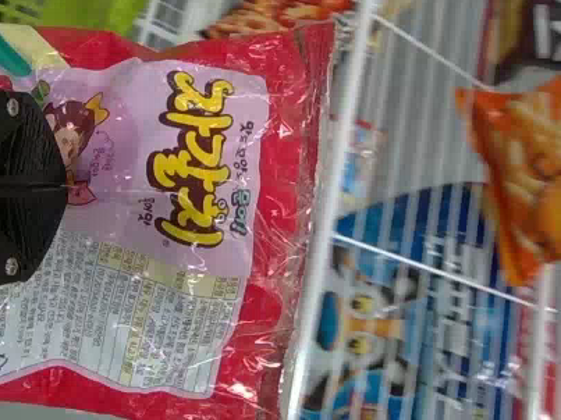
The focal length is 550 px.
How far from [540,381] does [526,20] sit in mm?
299

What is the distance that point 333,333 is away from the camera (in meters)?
0.532

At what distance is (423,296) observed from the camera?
49.7 centimetres

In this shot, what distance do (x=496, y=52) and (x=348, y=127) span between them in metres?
0.193

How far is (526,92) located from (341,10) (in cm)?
28.0

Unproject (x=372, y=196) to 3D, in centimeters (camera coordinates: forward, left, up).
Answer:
(68.0, -11.1, 1.7)

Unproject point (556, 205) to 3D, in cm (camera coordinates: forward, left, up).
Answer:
(41.3, -20.2, 0.4)

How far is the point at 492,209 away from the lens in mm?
461

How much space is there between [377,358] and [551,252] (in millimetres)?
174

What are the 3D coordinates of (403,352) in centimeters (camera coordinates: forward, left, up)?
(49.6, -10.7, -12.6)

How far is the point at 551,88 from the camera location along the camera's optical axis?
40.9 centimetres

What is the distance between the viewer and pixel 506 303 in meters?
0.478

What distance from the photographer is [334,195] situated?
0.354 meters

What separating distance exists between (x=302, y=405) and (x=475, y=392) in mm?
158

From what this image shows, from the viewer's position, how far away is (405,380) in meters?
0.490

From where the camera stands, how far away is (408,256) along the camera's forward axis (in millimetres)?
504

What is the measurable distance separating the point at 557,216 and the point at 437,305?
0.423ft

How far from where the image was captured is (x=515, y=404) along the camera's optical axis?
46.8cm
